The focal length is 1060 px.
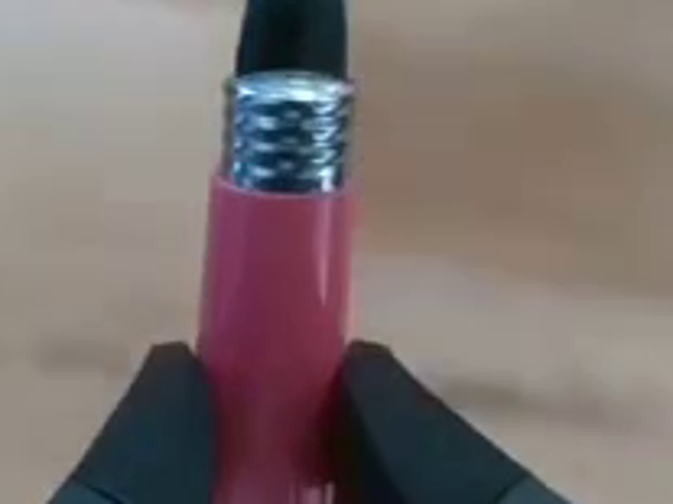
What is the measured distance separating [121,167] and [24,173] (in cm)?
1.5

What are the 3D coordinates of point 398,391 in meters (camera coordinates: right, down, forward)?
(0.005, 0.012, 0.097)

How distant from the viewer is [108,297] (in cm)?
16.3

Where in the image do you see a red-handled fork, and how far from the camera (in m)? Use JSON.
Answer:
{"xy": [290, 53], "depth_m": 0.095}

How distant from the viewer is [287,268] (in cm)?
9.7

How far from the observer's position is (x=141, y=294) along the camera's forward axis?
0.163m

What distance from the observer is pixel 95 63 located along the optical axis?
6.13 inches

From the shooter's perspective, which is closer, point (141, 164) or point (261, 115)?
point (261, 115)

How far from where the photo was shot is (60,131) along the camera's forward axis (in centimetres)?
15.7

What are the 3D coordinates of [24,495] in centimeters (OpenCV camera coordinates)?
(-5.1, 4.0, 16.8)

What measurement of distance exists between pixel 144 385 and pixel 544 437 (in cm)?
9.4

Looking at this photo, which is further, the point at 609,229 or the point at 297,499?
the point at 609,229

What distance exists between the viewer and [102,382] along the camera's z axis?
0.543ft

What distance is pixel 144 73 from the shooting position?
15.6 centimetres

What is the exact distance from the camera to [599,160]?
16.4 cm

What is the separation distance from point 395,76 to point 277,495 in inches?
3.10

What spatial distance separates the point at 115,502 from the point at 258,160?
3.6 cm
